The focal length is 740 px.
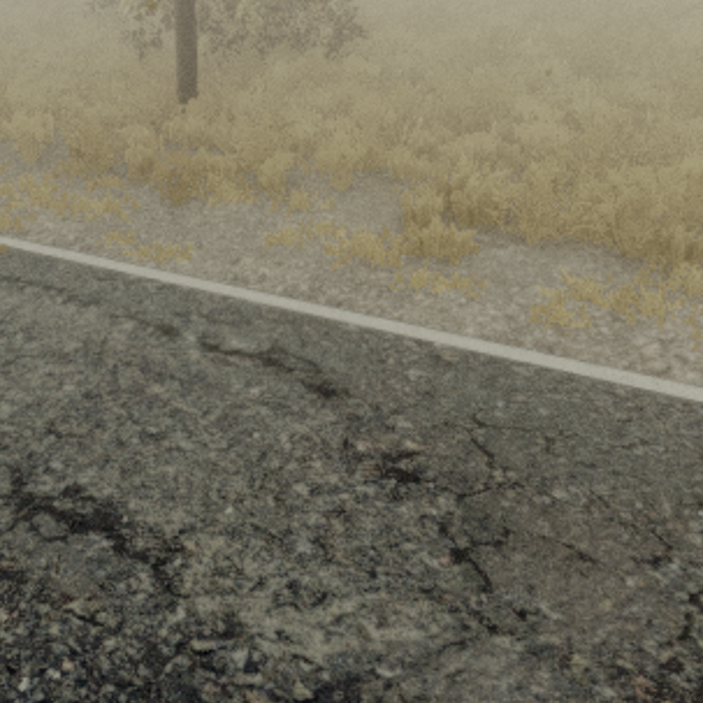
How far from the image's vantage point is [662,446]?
437 cm

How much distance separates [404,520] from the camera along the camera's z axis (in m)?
3.78

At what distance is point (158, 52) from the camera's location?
40.9 ft

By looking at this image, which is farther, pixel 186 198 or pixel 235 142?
pixel 235 142

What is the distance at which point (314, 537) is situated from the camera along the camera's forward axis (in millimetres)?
3644

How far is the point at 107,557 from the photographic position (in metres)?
3.44

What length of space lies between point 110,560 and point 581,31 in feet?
36.7

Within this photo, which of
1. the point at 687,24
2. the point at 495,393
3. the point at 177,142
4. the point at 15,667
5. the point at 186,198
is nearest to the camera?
the point at 15,667

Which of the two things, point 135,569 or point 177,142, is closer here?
point 135,569

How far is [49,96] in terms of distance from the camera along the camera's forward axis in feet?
33.0

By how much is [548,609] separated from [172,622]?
157 centimetres

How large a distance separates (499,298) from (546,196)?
1.11 meters

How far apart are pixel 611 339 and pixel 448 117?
4.70m

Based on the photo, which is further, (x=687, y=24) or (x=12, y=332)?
(x=687, y=24)

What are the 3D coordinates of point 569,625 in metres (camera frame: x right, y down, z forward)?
(0.84, 1.09, 3.36)

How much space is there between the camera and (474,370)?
16.1 ft

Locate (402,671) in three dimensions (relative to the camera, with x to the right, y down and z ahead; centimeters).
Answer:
(16, 124, 312)

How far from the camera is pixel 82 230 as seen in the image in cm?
693

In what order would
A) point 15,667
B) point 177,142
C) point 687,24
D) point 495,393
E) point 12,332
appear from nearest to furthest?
point 15,667, point 495,393, point 12,332, point 177,142, point 687,24

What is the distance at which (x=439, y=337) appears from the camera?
5.24 m

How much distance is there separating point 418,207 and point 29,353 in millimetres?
3632

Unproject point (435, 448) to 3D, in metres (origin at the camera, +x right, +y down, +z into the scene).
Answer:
(0.41, 0.51, 4.24)

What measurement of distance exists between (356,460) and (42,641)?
1805mm
